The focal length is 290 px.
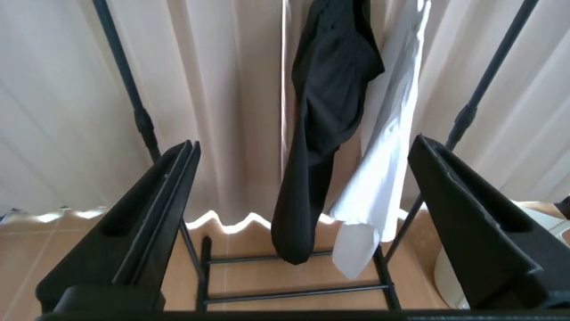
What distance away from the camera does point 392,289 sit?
118.5 centimetres

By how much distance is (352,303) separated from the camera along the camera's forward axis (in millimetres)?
1155

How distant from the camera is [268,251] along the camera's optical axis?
4.205 ft

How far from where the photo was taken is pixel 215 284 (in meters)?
1.19

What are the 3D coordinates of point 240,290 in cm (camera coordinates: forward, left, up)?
(118.3, 18.2, -53.9)

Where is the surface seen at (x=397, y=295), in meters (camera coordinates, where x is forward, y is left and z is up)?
(1.188, -0.476, -0.566)

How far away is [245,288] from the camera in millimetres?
1189

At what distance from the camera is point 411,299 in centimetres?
117.9

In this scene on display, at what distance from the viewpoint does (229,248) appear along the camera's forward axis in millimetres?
1288

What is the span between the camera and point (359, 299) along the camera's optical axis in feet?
3.84

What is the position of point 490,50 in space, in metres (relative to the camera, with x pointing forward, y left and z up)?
(0.734, -0.536, 0.285)

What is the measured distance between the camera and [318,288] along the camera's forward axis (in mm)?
1192
